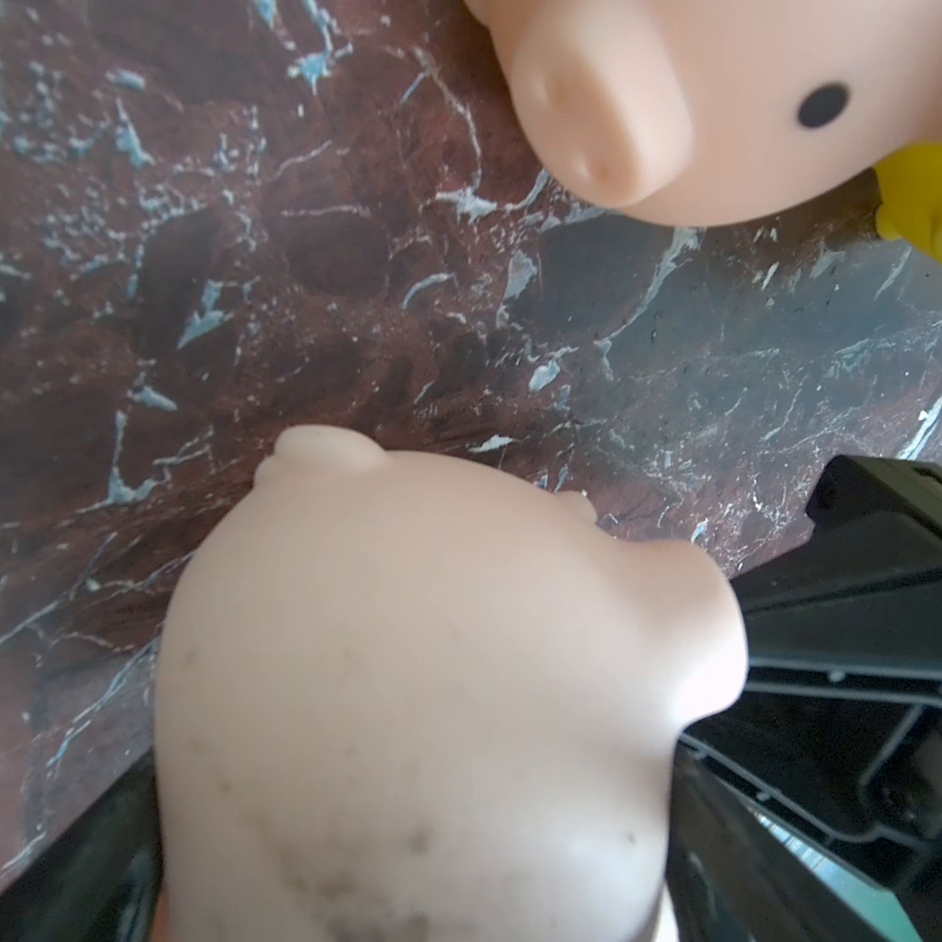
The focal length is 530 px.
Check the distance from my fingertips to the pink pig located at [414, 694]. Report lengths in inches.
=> 1.3 inches
